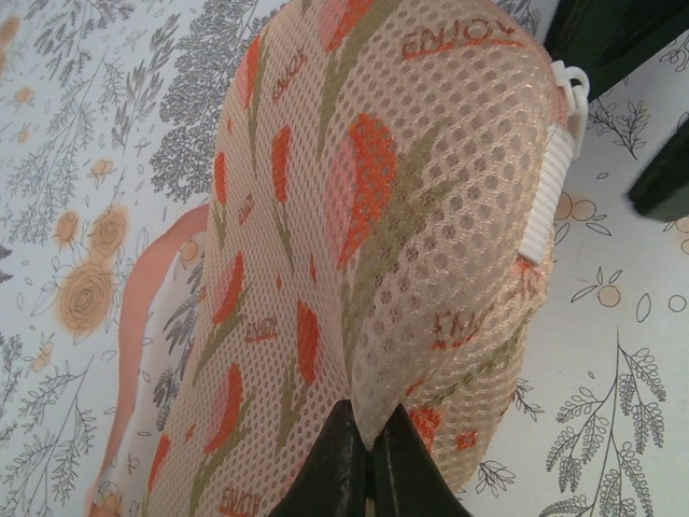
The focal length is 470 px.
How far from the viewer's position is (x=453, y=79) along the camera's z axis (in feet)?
0.27

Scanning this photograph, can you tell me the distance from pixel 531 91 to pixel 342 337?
53 mm

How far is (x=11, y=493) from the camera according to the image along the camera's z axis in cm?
26.2

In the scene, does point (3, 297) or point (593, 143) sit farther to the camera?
point (3, 297)

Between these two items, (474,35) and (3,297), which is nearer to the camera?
(474,35)

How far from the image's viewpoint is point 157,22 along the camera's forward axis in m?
0.34

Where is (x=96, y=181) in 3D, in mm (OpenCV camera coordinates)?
(-164, -51, 311)

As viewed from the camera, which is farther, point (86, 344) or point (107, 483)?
point (86, 344)

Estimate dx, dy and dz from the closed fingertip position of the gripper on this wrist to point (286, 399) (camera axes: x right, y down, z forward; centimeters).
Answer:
(-2.1, 0.4, 3.2)

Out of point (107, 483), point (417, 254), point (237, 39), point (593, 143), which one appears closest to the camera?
point (417, 254)

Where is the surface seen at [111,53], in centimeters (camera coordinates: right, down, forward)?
(-17.2, -15.1, 34.6)

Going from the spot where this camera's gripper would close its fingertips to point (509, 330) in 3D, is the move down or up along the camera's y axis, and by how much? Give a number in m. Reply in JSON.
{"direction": "up", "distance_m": 0.021}

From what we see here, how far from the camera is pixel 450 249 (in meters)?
0.07

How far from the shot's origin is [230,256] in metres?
0.19

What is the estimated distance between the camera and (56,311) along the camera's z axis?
29.0 centimetres

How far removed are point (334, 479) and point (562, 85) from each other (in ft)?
0.25

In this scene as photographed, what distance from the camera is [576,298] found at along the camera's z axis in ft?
0.59

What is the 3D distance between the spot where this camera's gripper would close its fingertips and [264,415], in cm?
4.9

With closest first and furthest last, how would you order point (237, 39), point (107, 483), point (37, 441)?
point (107, 483) → point (37, 441) → point (237, 39)

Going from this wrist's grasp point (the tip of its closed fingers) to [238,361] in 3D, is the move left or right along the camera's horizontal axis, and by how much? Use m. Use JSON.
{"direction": "left", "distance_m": 0.040}

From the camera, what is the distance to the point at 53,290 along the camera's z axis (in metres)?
0.30

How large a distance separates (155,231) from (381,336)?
23.4 centimetres

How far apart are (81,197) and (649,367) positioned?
1.086 feet

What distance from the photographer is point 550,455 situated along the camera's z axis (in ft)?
0.56

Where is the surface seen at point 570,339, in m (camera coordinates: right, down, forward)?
(0.088, 0.032, 0.178)

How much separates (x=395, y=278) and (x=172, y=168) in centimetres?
24.6

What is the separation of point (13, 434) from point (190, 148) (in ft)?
0.64
